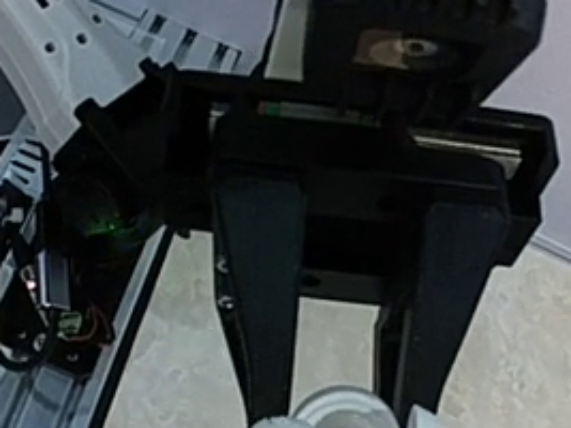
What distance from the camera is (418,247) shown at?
163 mm

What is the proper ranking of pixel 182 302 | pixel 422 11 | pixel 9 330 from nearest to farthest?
pixel 422 11 < pixel 9 330 < pixel 182 302

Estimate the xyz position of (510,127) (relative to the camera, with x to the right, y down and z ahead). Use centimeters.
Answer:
(5.7, -2.1, 17.8)

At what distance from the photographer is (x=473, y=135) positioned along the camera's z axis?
0.587ft

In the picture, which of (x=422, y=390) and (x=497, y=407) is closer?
(x=422, y=390)

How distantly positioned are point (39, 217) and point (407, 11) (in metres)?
0.314

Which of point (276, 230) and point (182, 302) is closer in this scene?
point (276, 230)

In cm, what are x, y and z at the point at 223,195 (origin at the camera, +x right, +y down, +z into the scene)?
(-1.4, -0.4, 16.2)

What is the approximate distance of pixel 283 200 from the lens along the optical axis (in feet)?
0.531

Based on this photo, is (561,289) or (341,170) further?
(561,289)

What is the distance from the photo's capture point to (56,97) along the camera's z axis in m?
0.354

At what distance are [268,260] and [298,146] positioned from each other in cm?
2.8

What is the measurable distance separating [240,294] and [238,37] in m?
0.493

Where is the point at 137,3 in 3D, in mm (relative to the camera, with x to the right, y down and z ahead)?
(-129, -182, 608)

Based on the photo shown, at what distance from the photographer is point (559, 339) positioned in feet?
1.963

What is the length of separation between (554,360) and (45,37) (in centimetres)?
47.4

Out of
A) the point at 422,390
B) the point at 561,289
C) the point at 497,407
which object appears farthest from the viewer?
the point at 561,289

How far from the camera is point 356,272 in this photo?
0.664ft

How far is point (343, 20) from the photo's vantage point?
10.8 centimetres

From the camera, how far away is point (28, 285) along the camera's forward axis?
40.6 centimetres

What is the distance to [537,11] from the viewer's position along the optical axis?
10.0cm

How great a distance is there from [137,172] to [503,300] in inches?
14.44

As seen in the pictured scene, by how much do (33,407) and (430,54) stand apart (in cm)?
37.4
